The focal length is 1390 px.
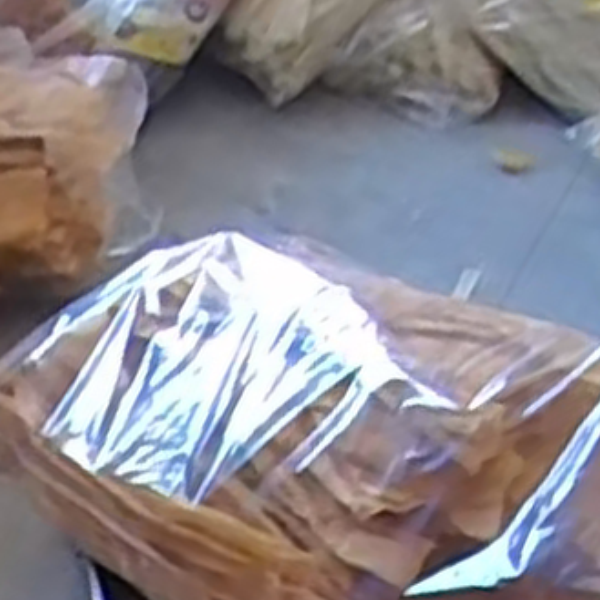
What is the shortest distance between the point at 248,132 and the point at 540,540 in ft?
3.24

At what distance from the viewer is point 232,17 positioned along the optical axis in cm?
166.6

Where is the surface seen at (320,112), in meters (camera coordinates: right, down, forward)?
(0.024, -0.218, 1.667)

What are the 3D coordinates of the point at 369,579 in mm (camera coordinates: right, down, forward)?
(40, 162, 797)

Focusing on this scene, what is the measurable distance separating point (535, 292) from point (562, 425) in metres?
0.66

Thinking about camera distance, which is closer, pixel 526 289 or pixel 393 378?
pixel 393 378

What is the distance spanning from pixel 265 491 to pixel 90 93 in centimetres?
64.0

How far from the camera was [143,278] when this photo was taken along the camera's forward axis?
96.9cm

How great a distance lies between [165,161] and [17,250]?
0.35m

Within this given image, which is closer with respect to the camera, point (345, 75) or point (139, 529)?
point (139, 529)

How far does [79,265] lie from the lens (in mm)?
1326

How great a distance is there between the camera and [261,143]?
1.64 metres

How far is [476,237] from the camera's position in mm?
1609

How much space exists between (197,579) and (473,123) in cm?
94.5

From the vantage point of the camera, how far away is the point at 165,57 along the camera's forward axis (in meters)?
1.63

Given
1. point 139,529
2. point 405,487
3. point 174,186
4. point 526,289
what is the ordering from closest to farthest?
1. point 405,487
2. point 139,529
3. point 526,289
4. point 174,186

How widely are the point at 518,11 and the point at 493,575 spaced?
3.539 feet

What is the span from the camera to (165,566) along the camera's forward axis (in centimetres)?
85.3

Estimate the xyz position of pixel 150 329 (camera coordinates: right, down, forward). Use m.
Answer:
(-0.101, 0.020, 0.951)

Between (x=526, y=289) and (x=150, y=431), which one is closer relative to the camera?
(x=150, y=431)

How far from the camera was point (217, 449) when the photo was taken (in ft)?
2.83

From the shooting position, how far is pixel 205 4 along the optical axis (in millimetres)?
1632

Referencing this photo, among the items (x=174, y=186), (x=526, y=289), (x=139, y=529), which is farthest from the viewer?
(x=174, y=186)
